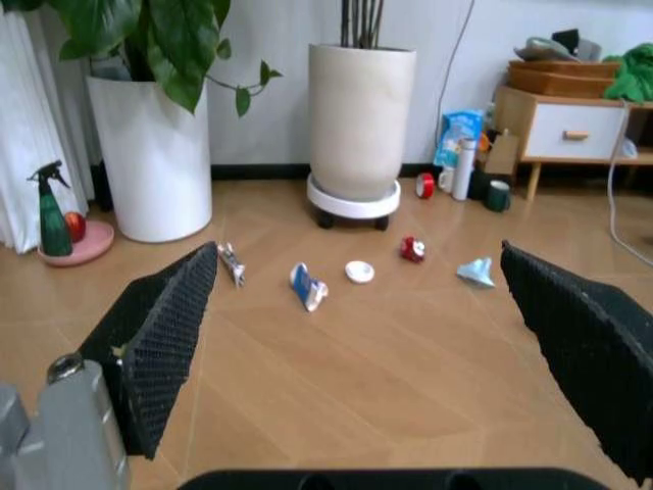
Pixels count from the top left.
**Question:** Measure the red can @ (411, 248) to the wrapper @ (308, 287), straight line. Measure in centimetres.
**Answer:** About 40.8cm

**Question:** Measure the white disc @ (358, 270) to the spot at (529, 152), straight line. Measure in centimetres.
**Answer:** About 104.5cm

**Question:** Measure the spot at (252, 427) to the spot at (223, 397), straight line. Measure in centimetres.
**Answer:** About 9.0cm

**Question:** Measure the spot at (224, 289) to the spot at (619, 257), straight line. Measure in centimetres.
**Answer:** About 150.6cm

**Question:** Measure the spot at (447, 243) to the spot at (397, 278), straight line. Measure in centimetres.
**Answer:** About 32.0cm

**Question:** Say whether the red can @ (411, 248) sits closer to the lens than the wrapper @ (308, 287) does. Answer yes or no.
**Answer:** No

